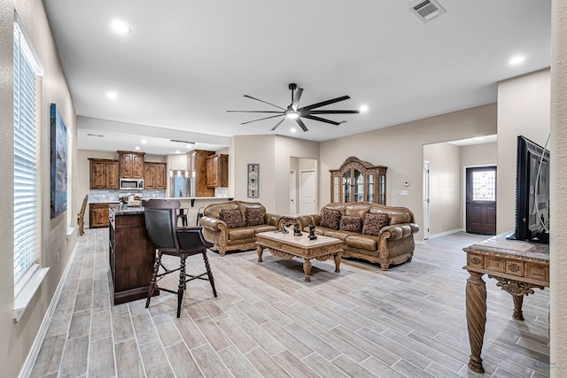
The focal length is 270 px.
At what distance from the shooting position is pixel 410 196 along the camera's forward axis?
606 cm

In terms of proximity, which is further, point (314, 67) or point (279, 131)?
point (279, 131)

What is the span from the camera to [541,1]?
7.31 feet

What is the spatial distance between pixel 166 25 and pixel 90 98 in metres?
2.91

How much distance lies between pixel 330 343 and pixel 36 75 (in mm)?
3216

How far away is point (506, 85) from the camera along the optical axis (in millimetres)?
3758

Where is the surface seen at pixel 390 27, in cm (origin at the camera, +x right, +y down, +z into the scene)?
(102, -156, 258)

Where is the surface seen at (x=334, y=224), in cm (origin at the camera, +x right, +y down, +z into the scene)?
(98, 68, 520)

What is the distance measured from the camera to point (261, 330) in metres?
2.33

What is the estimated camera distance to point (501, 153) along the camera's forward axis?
3.72m

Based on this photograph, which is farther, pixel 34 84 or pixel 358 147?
pixel 358 147

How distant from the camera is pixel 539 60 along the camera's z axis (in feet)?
10.6

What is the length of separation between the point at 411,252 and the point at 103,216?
27.8 feet

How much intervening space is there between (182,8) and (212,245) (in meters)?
2.28

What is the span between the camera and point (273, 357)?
1970 mm

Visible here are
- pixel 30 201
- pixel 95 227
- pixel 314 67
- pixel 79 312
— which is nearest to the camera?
pixel 30 201

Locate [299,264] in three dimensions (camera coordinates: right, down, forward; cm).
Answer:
(25, 121, 434)

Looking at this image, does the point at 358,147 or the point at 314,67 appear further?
the point at 358,147

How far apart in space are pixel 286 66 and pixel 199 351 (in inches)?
125

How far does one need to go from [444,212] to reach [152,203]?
7.24 m

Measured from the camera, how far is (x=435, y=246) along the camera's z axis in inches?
227

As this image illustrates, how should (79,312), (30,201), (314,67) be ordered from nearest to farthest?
1. (30,201)
2. (79,312)
3. (314,67)

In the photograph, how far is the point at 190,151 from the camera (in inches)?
351
